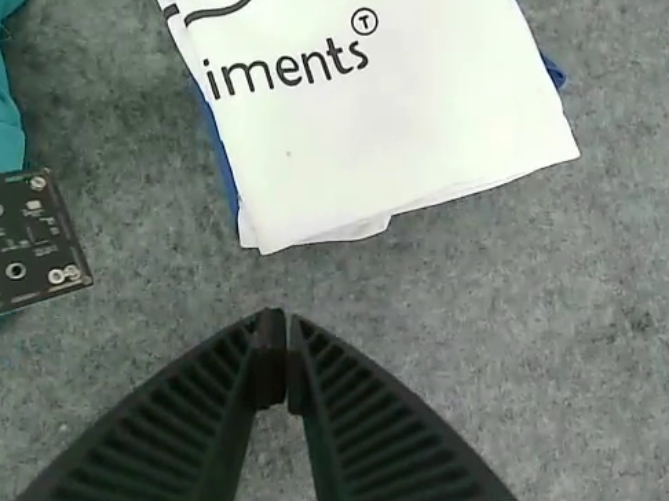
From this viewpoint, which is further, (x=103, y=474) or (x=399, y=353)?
(x=399, y=353)

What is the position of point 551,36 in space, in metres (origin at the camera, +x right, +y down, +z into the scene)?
(0.112, -0.110, 0.318)

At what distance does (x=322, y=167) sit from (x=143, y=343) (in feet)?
0.363

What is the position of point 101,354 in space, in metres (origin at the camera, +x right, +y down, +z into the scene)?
(-0.101, 0.045, 0.269)

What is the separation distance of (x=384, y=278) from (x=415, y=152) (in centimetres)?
6.7

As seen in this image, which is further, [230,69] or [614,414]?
[614,414]

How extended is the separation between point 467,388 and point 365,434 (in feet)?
0.728

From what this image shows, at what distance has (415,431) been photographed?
97mm

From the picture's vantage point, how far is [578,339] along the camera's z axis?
320mm

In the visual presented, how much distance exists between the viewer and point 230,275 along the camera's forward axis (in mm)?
284

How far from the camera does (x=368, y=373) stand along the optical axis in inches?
4.45

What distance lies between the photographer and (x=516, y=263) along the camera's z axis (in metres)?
0.314

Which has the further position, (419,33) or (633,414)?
(633,414)

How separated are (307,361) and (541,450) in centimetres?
23.9

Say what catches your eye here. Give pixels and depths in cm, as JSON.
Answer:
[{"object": "white shirt", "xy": [355, 77], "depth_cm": 26.9}]

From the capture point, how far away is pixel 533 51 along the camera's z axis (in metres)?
0.268

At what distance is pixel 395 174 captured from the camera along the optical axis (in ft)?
0.856

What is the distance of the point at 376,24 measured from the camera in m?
0.272
